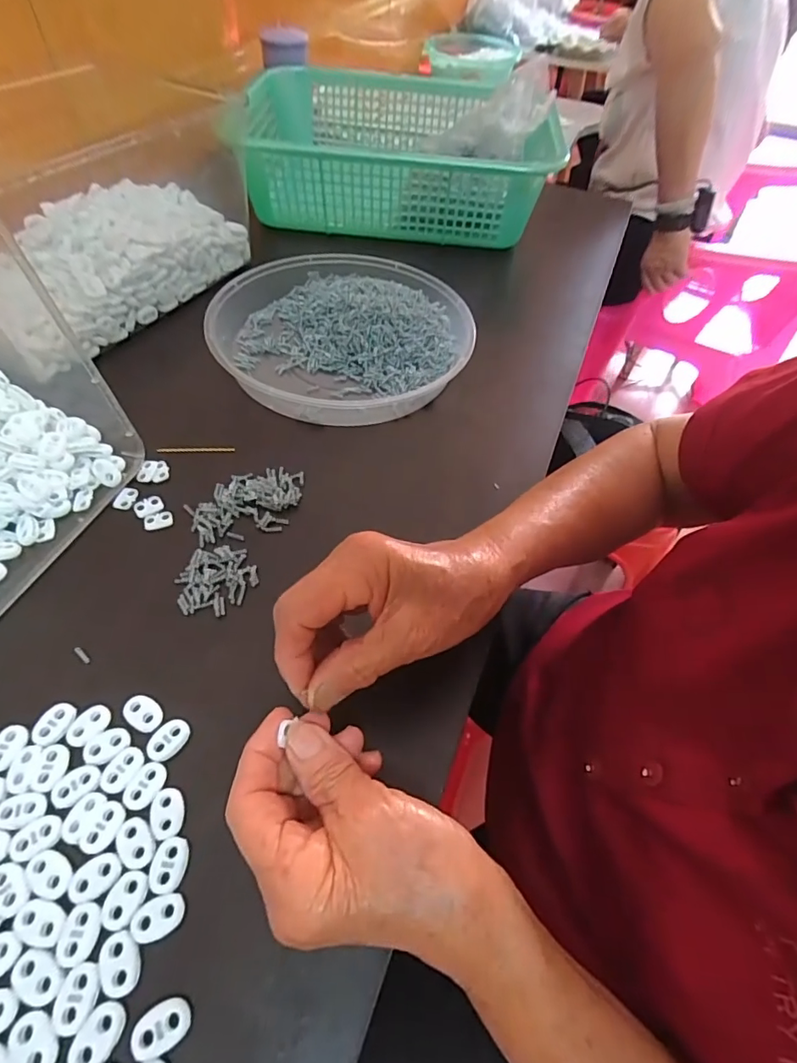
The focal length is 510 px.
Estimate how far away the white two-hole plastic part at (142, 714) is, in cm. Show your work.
Endpoints: (122, 714), (163, 714)
Physical span ≈ 2.2 cm
Span in the image = 163 - 122 = 41 px
Depth = focal length * physical span / span in the image = 510 * 2.2 / 41 = 27.4 cm
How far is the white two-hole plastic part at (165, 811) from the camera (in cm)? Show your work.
Endpoints: (166, 788), (166, 840)
Physical span ≈ 2.6 cm
Span in the image = 840 - 788 = 52 px
Depth = focal length * physical span / span in the image = 510 * 2.6 / 52 = 25.5 cm
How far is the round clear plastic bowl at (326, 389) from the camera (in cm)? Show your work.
Endpoints: (204, 339), (476, 339)
Physical span ≈ 25.3 cm
Span in the image = 476 - 204 = 272 px
Depth = focal length * physical span / span in the image = 510 * 25.3 / 272 = 47.4 cm
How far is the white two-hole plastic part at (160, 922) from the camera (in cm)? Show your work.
Endpoints: (130, 933), (184, 902)
Physical span ≈ 2.8 cm
Span in the image = sqrt((184 - 130)^2 + (933 - 902)^2) = 62 px
Depth = focal length * physical span / span in the image = 510 * 2.8 / 62 = 23.0 cm
